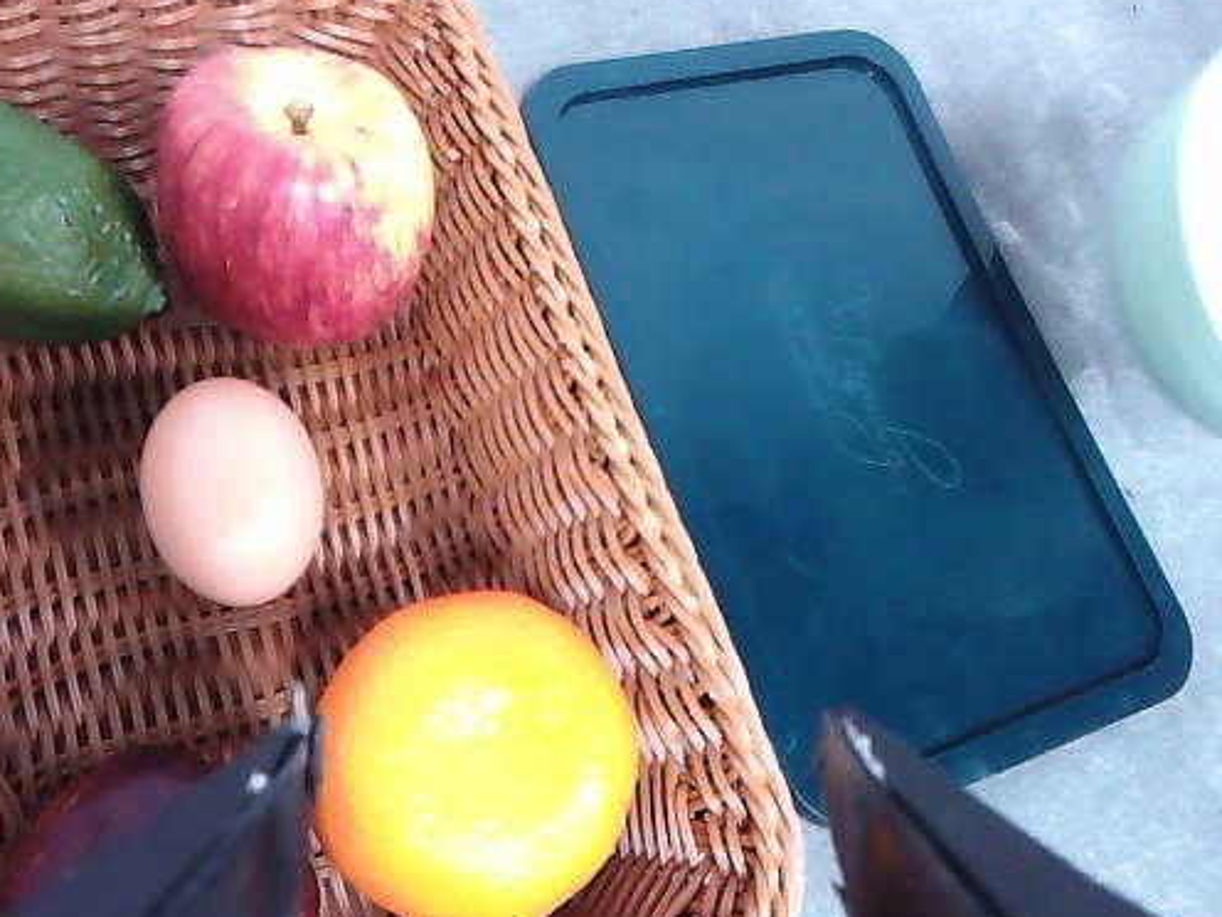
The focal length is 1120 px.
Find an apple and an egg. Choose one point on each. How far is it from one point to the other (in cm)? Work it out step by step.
Apple: at (296, 195), depth ≈ 26.9 cm
Egg: at (232, 476), depth ≈ 27.1 cm
Difference in the image plane ≈ 6.9 cm
Depth difference = 27.1 − 26.9 = 0.2 cm
Total distance = √(difference in the image plane² + depth difference²) = √(6.9² + 0.2²) = 6.9 cm
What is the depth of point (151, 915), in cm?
8.4
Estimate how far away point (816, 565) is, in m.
0.36
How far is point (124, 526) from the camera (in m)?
0.30
